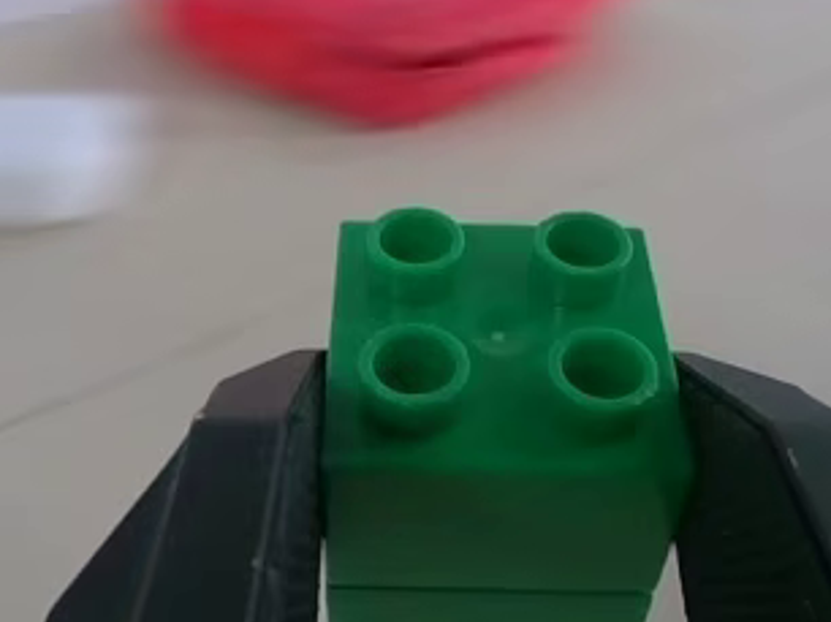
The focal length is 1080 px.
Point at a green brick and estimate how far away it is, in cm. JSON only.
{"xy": [506, 452], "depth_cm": 8.9}
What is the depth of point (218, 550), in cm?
6.7
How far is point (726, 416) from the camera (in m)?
0.083
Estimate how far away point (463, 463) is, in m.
0.089
